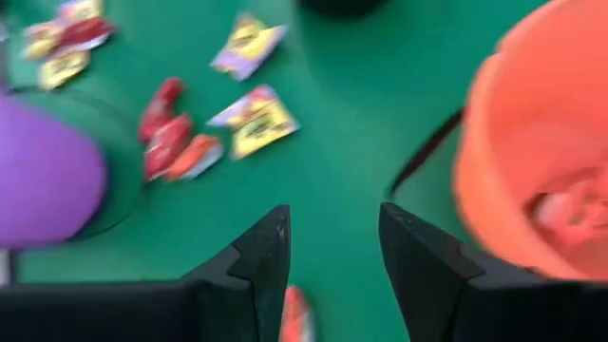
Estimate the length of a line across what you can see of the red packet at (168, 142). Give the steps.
Physical size ≈ 7.9 cm
Edges: (144, 171), (188, 118)
Apparent size = √((188 − 144)² + (171 − 118)²) = 69 px
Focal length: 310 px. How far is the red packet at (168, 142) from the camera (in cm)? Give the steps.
Depth = focal length × physical size / apparent size = 310 × 7.9 / 69 = 35.5 cm
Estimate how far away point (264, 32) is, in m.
0.358
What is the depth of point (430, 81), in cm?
31.2
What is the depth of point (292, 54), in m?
0.366
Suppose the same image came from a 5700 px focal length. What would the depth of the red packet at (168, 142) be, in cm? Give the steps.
Depth = focal length × physical size / apparent size = 5700 × 7.9 / 69 = 652.6 cm
